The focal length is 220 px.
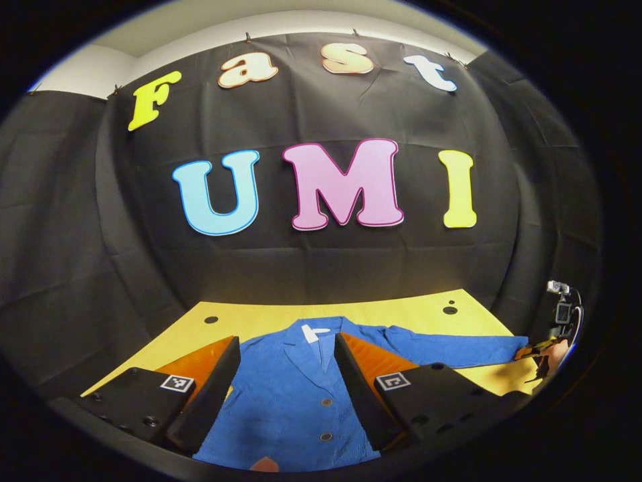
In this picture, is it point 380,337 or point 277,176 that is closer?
point 380,337

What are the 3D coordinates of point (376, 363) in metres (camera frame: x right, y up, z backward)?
(0.034, -0.075, -0.097)

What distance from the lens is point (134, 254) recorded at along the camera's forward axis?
70.6 cm

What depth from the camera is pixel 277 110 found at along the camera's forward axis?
579mm

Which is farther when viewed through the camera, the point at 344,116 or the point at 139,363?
the point at 344,116

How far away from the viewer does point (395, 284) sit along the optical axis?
28.94 inches

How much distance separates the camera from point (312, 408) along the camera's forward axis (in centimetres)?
29.8

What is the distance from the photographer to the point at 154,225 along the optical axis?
0.705m

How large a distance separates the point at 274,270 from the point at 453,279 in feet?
2.262

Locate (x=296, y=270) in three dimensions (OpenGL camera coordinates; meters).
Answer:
(-0.084, -0.119, -0.741)

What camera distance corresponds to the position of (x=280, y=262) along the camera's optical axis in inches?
28.91

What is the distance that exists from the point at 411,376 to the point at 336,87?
810 mm

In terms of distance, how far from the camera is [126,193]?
648 millimetres

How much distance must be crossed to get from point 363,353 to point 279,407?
0.375 metres

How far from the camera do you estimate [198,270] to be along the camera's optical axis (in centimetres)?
76.4

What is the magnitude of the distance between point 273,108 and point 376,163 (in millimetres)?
395

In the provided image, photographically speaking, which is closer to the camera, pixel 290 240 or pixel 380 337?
pixel 380 337
